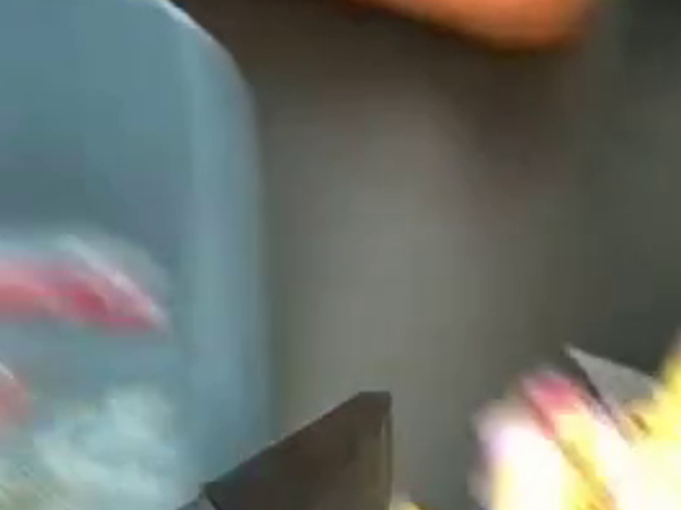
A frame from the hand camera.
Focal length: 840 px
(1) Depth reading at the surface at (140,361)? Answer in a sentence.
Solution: That's 31.2 cm.
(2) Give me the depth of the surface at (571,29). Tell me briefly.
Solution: 42.9 cm from the camera.
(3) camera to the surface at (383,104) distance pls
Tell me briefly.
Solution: 39.7 cm, roughly.
